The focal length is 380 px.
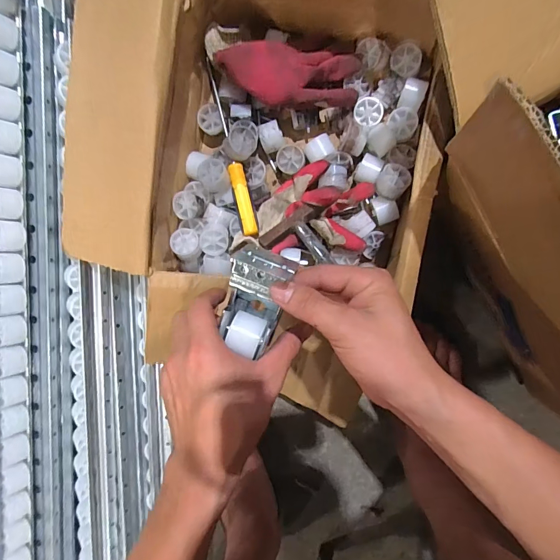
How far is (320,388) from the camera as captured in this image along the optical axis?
17.17 inches

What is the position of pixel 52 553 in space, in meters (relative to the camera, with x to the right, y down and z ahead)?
(-0.293, 0.351, 0.484)

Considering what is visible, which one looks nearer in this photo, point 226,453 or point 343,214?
point 226,453

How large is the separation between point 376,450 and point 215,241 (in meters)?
0.35

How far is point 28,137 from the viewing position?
0.43m

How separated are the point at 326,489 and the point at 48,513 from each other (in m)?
0.37

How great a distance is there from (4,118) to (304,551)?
67.1 centimetres

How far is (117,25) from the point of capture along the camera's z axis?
1.262ft

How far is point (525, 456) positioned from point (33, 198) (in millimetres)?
528

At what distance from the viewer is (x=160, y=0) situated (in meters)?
0.36

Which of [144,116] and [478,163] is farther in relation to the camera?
[144,116]

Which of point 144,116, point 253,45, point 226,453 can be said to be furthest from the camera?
point 253,45

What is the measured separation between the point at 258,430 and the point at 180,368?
7.3 centimetres

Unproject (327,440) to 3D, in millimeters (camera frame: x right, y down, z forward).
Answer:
(66, 222, 519)

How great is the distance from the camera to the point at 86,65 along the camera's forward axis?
404 mm

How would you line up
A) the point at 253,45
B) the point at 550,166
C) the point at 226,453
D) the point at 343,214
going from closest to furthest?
the point at 550,166 < the point at 226,453 < the point at 253,45 < the point at 343,214

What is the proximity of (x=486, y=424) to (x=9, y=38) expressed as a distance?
1.910 feet

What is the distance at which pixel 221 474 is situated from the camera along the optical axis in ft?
0.86

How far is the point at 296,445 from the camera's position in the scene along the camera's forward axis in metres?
0.52

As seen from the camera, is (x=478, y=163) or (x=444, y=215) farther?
(x=444, y=215)

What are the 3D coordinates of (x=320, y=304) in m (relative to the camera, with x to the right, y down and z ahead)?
(0.027, 0.017, 0.255)

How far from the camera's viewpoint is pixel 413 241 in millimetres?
364

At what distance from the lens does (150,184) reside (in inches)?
14.93
